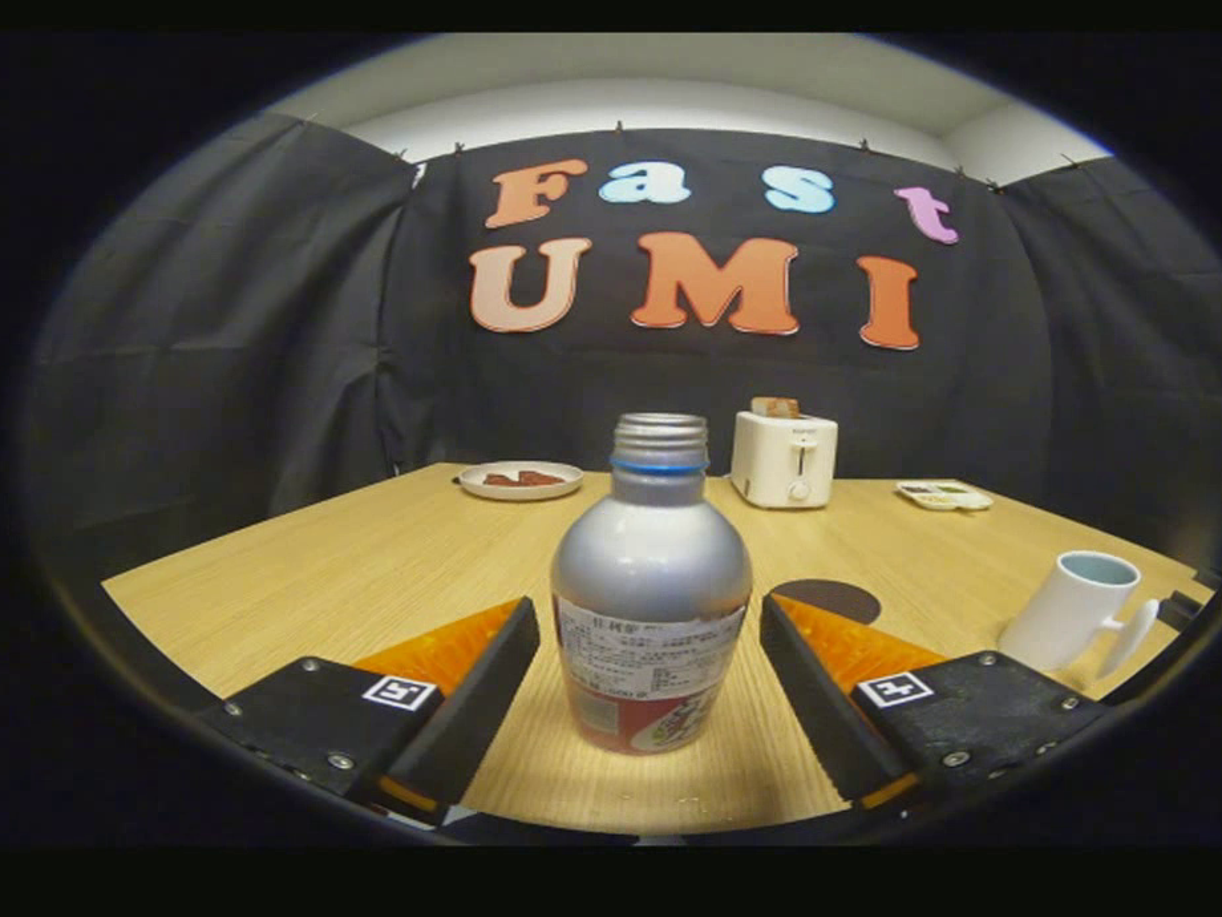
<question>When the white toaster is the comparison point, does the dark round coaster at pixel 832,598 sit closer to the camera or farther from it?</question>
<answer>closer</answer>
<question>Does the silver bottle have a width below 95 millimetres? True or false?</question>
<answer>true</answer>
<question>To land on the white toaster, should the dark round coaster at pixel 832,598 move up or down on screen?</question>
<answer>up</answer>
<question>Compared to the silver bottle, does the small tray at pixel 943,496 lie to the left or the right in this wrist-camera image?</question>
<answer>right</answer>
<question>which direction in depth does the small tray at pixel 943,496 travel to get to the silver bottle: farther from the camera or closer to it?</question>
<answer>closer</answer>
